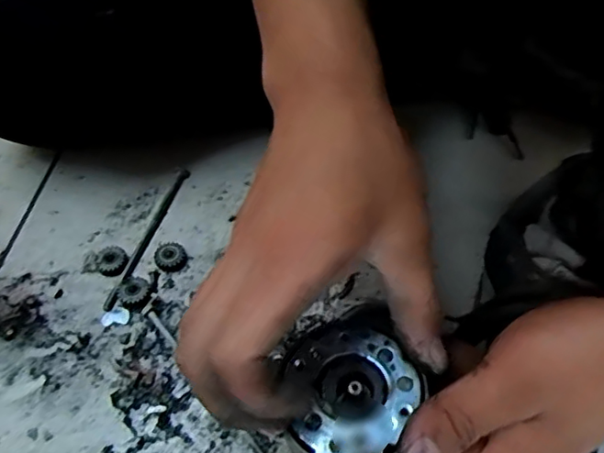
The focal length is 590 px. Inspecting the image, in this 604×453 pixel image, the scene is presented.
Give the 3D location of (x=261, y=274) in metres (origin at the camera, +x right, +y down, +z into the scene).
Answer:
(-0.015, 0.017, 0.214)

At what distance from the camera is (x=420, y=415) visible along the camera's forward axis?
224 millimetres

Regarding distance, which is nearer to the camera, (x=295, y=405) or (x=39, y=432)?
(x=295, y=405)

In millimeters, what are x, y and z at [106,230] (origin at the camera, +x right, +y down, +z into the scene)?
(-142, 3, 428)

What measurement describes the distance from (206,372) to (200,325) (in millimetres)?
18

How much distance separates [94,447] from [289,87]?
232 millimetres

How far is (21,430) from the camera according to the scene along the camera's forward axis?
34.0cm

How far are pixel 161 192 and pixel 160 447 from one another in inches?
7.53

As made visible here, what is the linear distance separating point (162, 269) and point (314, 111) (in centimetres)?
20.8

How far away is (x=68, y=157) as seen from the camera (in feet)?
1.523

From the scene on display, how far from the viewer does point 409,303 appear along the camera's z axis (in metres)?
0.231

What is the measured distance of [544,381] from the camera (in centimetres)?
21.3

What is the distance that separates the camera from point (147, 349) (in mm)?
371

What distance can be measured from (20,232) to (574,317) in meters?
0.365

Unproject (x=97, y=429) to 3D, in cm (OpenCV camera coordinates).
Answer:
(-11.8, 11.7, 34.0)

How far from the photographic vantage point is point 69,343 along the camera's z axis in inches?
14.68

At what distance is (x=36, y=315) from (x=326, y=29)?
27.0cm

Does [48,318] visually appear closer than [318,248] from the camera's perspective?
No

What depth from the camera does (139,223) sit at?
0.433 metres

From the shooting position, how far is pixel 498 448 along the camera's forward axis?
0.726ft

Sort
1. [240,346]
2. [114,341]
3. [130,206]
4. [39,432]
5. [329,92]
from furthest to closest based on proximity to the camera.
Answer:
1. [130,206]
2. [114,341]
3. [39,432]
4. [329,92]
5. [240,346]

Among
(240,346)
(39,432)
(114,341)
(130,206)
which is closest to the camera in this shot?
(240,346)

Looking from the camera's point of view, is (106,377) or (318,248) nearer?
(318,248)
